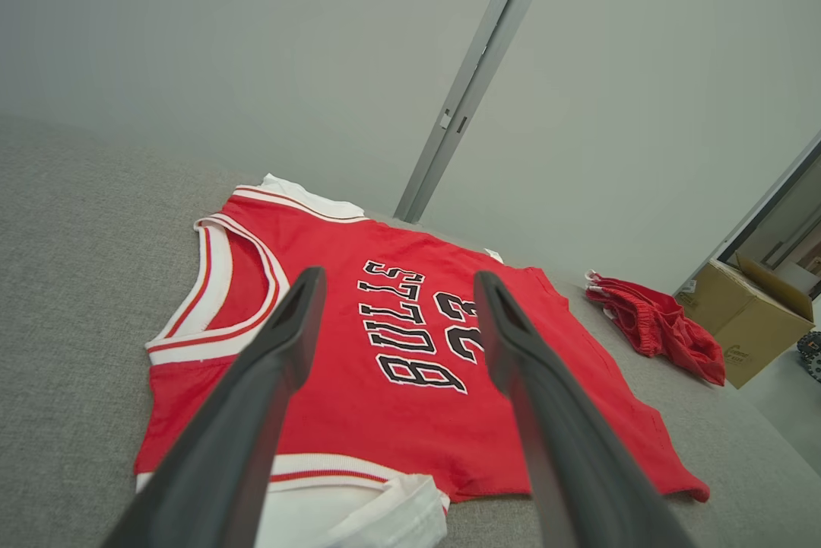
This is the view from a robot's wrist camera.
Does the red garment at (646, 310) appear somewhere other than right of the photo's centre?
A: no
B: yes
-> A
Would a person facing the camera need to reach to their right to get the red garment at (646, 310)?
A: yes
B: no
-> B
